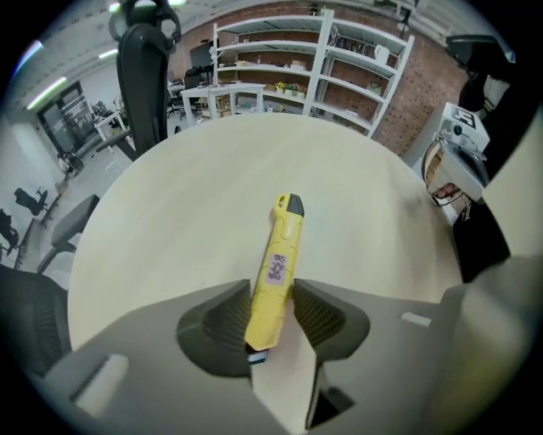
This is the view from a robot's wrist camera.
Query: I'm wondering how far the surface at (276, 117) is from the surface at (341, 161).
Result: around 25.5 cm
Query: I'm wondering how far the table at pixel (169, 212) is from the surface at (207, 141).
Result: around 18.4 cm
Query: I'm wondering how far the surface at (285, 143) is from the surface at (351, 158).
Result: around 16.5 cm
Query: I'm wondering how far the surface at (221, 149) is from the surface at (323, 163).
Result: around 20.1 cm
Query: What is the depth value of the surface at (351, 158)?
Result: around 26.3 cm
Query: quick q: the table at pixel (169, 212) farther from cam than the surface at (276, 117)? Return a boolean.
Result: false
